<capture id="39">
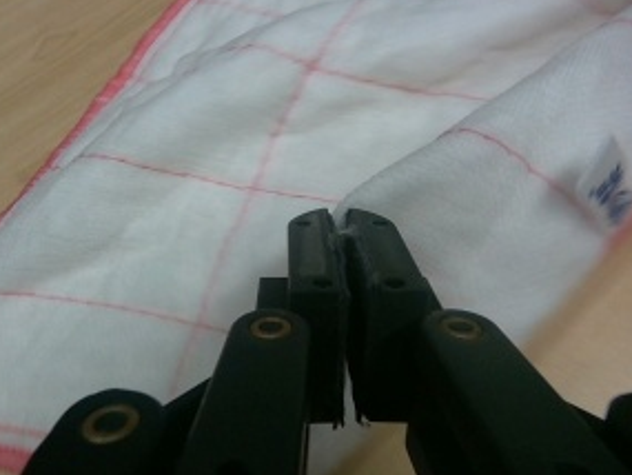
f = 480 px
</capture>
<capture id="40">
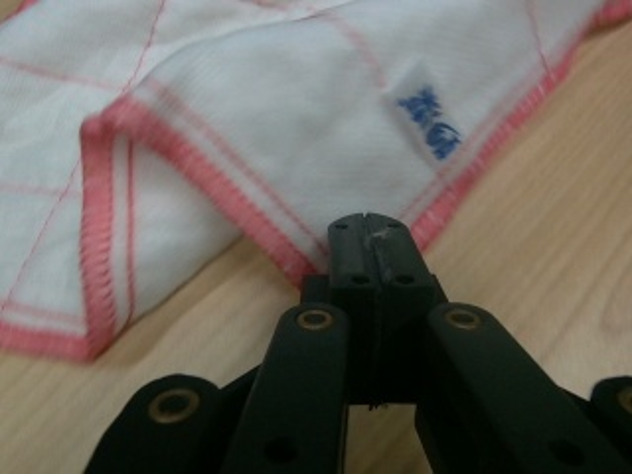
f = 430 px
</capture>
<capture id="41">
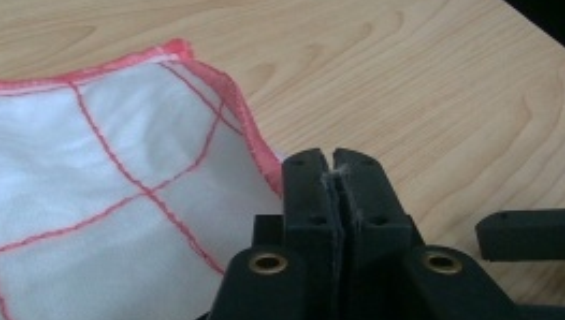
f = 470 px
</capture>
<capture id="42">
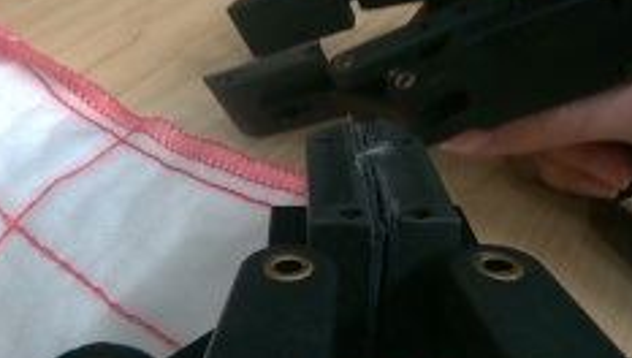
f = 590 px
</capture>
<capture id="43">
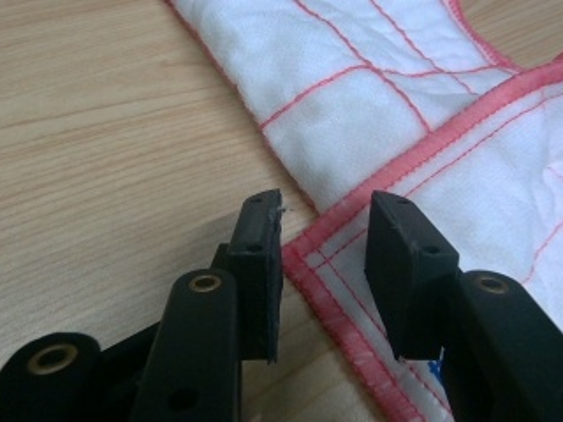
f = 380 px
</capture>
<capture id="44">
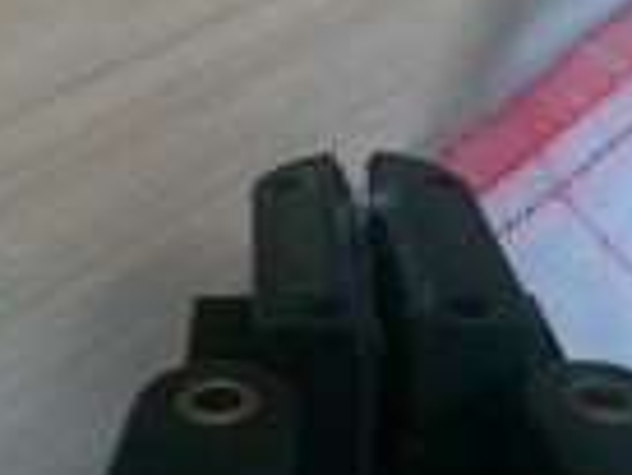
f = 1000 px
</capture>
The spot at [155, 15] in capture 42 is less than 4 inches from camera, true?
no
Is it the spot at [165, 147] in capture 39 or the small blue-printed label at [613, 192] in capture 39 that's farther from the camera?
spot at [165, 147] in capture 39
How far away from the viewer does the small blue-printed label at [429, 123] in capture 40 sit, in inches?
4.5
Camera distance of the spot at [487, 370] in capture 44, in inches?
3.0
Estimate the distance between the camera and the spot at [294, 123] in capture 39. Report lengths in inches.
6.0
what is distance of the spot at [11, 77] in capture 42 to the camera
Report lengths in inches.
7.5
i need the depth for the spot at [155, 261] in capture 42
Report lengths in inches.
6.7
